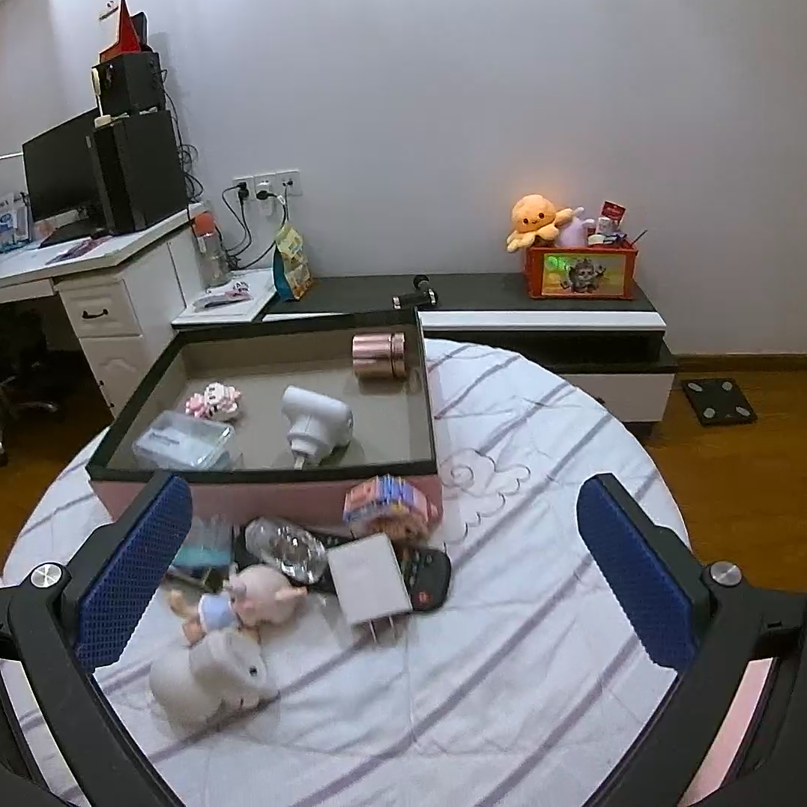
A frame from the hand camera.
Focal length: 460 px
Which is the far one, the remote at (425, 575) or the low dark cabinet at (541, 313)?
The low dark cabinet

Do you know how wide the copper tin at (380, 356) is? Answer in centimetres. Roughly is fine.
Around 5 cm

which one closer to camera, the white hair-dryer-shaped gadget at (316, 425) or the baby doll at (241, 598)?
The baby doll

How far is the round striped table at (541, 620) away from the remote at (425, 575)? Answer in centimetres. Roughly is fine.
Around 8 cm

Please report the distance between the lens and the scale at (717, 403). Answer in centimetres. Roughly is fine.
Around 130 cm

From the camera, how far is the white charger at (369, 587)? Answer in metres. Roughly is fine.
Around 0.24 m

